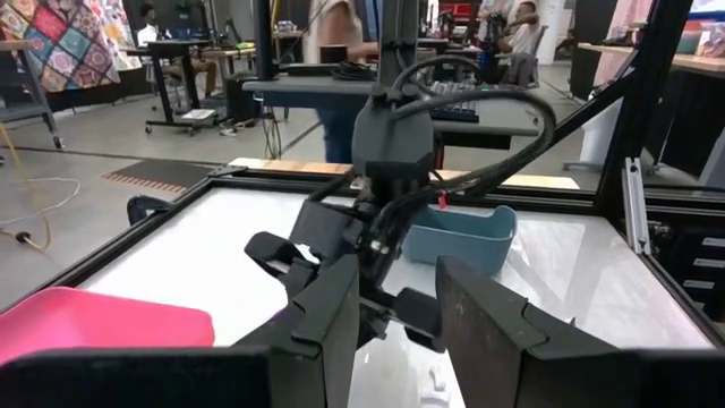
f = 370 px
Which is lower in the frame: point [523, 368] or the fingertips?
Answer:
Point [523, 368]
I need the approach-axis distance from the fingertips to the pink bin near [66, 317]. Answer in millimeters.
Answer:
195
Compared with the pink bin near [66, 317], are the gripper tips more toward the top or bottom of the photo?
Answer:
Top
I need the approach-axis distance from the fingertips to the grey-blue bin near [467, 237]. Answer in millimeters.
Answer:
311
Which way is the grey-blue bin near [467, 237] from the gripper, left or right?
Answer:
right
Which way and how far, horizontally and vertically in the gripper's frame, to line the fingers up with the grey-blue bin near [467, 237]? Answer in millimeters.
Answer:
112 to the right, 131 down
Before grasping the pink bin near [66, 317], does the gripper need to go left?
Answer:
Yes
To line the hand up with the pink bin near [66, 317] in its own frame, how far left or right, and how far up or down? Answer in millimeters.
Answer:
300 to the left, 164 down
